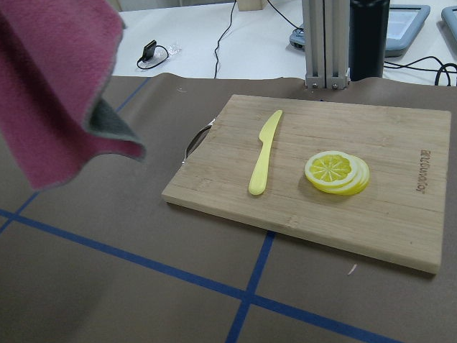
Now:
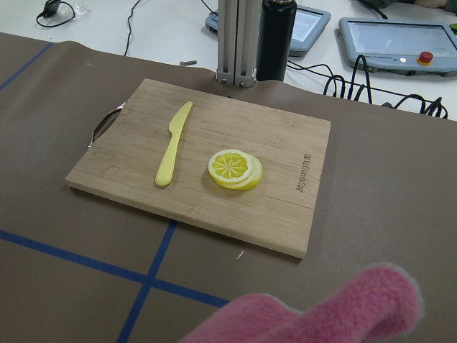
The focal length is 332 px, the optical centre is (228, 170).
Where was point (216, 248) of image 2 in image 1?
[322, 261]
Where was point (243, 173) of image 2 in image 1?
[347, 175]
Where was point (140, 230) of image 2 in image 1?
[236, 242]
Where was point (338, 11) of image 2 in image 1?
[439, 4]
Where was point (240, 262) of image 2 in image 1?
[353, 278]
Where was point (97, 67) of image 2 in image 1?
[188, 91]
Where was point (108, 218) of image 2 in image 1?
[202, 231]
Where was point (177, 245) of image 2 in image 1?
[276, 258]
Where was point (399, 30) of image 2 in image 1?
out of view
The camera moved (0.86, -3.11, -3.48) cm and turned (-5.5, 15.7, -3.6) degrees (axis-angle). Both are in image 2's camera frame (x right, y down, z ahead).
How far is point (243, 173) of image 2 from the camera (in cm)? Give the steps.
Same point in image 1: (347, 175)
Lens distortion: small
Without the rotation = (347, 175) rotated by (5.5, -15.7, 3.6) degrees = (252, 148)
Disparity in y = 148 - 173 = -25 px
Pixels from centre = 148 - 170 = -22 px
Depth = (focal length · move down - pixels from centre · move ahead) / disparity = (332 · (-3.11) - (-22) · (-3.48)) / (-25) = (-1032.52 - 76.56) / (-25) = -1109.08 / (-25) = 44.4 cm
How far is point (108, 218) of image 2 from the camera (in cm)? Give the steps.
Same point in image 1: (202, 231)
Lens distortion: small
Without the rotation = (202, 231) rotated by (5.5, -15.7, 3.6) degrees = (104, 196)
Disparity in y = 196 - 218 = -22 px
Pixels from centre = 196 - 170 = 26 px
Depth = (focal length · move down - pixels from centre · move ahead) / disparity = (332 · (-3.11) - 26 · (-3.48)) / (-22) = (-1032.52 - (-90.48)) / (-22) = -942.04 / (-22) = 42.8 cm
